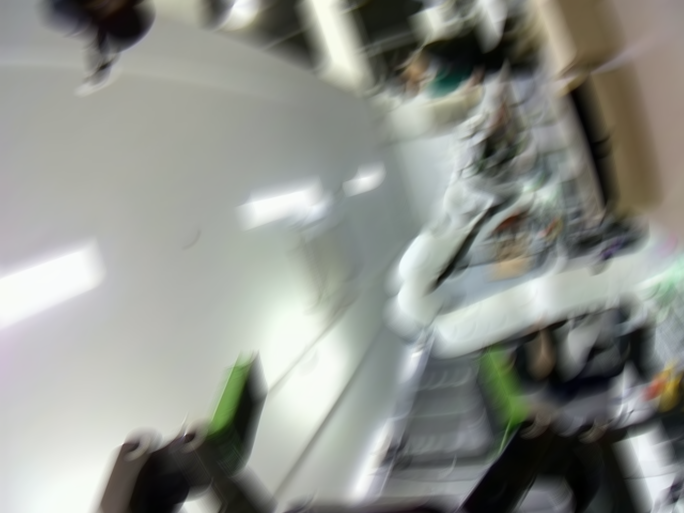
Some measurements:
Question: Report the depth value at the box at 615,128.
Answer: Around 0.48m

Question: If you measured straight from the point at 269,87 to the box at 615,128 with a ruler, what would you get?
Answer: Around 3.10m

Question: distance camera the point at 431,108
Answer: Around 5.87m

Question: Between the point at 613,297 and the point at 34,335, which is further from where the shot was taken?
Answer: The point at 34,335

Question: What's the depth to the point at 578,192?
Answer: Around 2.12m

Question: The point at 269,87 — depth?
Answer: Around 3.08m

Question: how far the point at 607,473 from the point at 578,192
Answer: Around 2.55m

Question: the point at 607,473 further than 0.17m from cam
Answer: No

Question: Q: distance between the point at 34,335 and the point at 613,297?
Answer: Around 1.89m

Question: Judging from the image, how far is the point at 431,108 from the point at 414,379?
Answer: Around 4.19m

